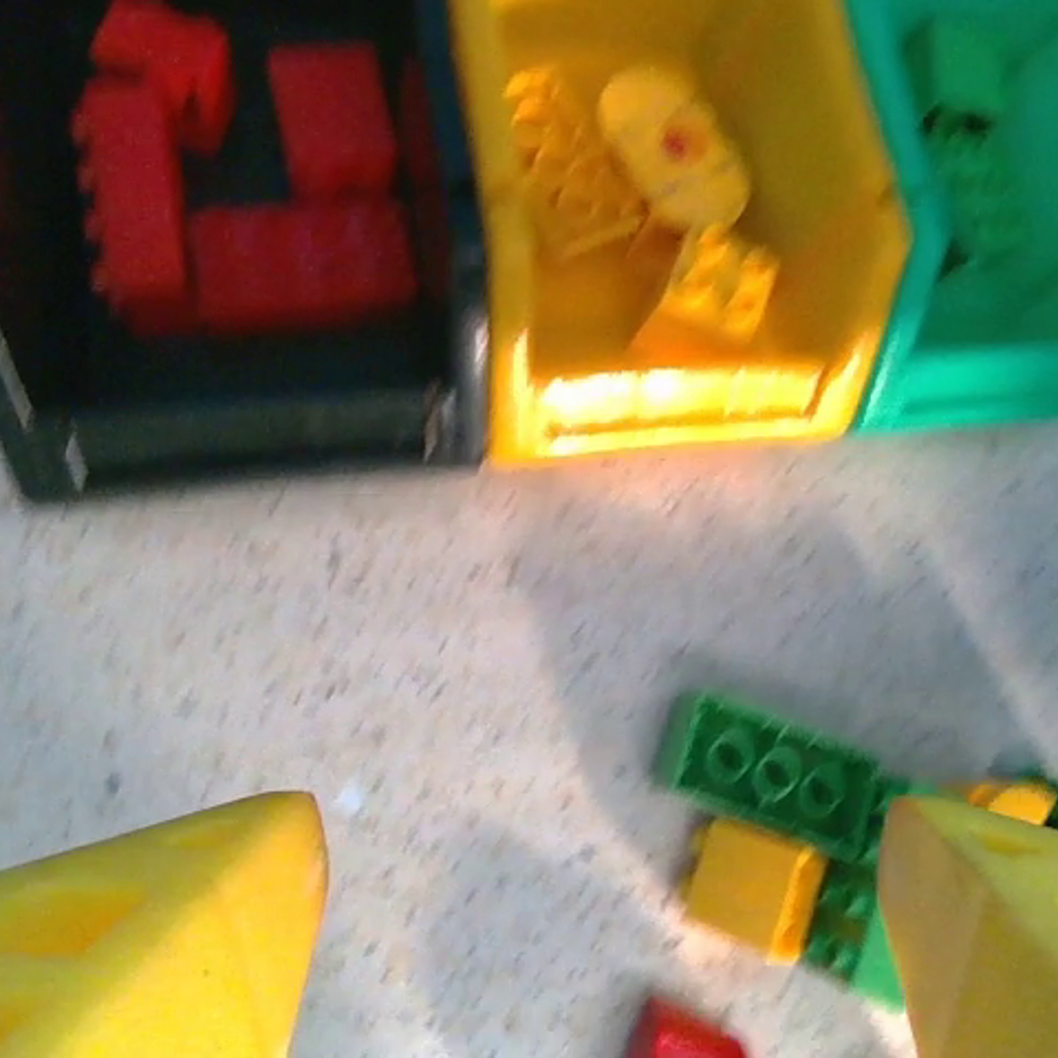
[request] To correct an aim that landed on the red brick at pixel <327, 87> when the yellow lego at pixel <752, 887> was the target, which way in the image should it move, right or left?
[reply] Right.
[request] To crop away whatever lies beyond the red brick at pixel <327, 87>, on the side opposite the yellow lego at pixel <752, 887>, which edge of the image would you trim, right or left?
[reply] Left.
